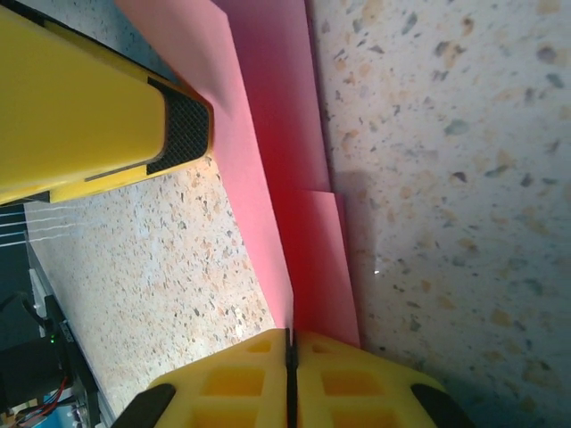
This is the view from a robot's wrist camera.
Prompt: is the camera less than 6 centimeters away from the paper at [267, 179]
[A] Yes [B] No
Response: B

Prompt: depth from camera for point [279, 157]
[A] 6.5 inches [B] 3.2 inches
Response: B

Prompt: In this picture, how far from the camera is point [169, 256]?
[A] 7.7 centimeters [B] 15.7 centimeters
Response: B

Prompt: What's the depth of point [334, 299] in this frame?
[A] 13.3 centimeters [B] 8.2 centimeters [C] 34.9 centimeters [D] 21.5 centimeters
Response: B

